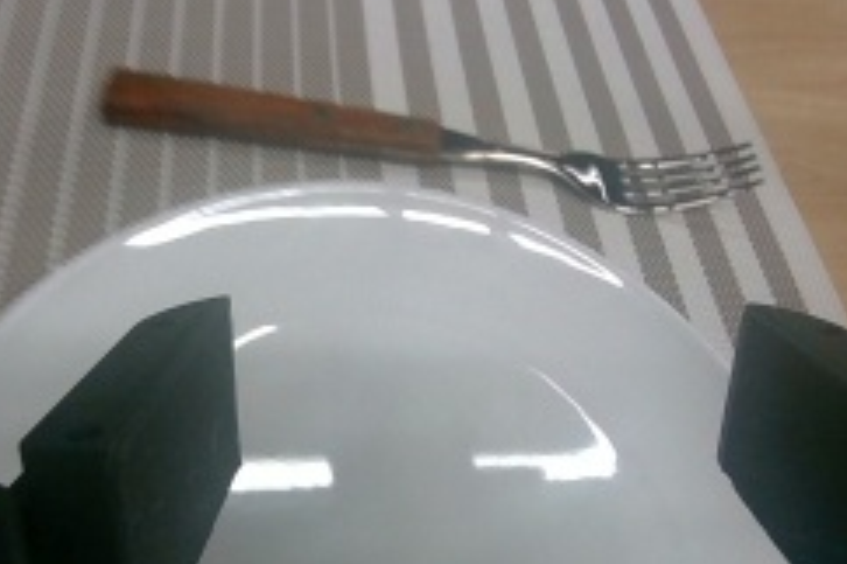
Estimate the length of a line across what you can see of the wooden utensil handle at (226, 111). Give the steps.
Actual size ≈ 9.6 cm
Edges: (108, 95), (437, 140)
Size in the image = √((437 - 108)² + (140 - 95)²) = 332 px
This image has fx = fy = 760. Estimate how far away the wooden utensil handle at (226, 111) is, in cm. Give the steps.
Distance = focal length · actual size / size in the image = 760 · 9.6 / 332 = 22.0 cm
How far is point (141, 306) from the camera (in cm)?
17.9
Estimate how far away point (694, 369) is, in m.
0.198
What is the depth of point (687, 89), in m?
0.291
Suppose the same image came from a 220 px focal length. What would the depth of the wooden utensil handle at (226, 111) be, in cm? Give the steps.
Distance = focal length · actual size / size in the image = 220 · 9.6 / 332 = 6.4 cm
